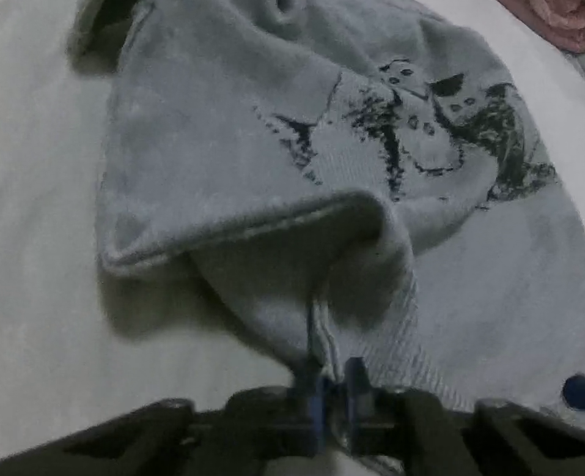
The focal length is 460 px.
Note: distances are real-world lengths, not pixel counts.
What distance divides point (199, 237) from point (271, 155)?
8.2cm

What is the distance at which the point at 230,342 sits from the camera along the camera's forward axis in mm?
164

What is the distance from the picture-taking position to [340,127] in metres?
0.24

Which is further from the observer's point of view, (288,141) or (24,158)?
(288,141)

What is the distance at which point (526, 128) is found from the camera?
1.042ft

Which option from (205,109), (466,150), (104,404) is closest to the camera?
(104,404)

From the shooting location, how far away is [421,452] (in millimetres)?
69

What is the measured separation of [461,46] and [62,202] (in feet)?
1.09

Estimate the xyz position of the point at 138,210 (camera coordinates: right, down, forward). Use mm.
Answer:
(-54, -10, 153)

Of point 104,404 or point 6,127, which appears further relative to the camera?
point 6,127

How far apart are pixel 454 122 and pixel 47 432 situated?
30.6cm

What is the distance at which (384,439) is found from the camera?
0.09 m

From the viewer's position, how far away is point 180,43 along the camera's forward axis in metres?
0.19

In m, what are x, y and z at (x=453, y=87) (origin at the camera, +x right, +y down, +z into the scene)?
(0.123, -0.118, 0.326)

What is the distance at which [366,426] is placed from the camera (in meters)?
0.09

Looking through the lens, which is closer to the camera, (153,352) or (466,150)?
(153,352)

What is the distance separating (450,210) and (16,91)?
0.23 metres

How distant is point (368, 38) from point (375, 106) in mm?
99

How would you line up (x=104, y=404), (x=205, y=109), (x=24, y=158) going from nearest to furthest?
(x=104, y=404), (x=24, y=158), (x=205, y=109)

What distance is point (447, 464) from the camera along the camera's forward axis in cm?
6.5

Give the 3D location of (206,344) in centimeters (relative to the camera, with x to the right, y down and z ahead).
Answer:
(-3.1, 3.8, 15.9)

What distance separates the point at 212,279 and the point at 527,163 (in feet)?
0.87

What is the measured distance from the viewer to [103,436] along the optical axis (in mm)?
75
